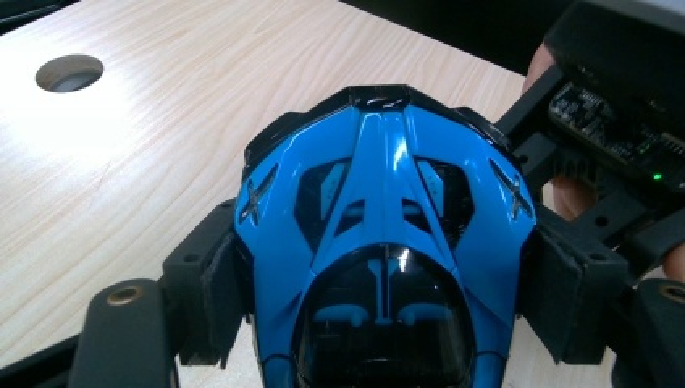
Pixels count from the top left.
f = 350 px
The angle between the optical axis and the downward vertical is 34°.
